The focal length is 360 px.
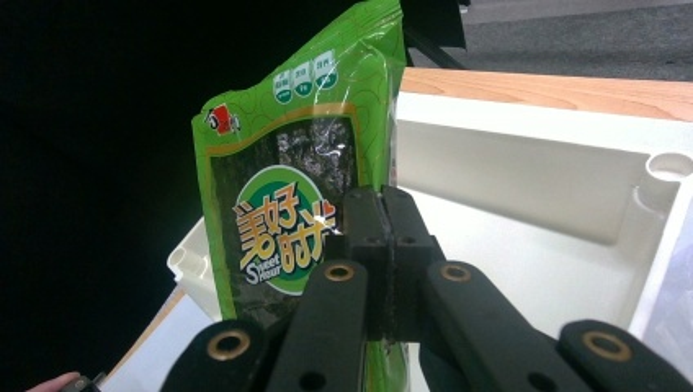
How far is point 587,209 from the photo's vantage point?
0.217m

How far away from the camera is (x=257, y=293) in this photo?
14.6 cm

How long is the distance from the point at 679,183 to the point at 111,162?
3.388ft

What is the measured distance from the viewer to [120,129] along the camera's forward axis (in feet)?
2.869

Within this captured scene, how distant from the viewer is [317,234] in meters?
0.128

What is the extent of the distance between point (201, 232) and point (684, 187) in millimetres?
314

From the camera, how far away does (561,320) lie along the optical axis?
0.214m

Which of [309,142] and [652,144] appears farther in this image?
[652,144]

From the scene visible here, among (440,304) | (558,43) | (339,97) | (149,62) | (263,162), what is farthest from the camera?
(558,43)

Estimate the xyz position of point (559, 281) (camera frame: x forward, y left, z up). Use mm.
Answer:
(226, -138, -55)

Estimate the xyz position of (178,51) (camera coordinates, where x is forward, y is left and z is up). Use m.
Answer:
(0.908, 0.427, 0.375)

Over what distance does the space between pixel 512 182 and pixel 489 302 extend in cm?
20.1

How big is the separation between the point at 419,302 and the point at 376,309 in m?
0.010

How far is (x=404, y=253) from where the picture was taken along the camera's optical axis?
8.0cm

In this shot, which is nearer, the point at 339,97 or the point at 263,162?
the point at 339,97

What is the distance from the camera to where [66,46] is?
0.764 metres

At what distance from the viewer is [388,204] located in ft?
0.330

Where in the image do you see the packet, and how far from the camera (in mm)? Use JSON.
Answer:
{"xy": [286, 213], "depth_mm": 136}
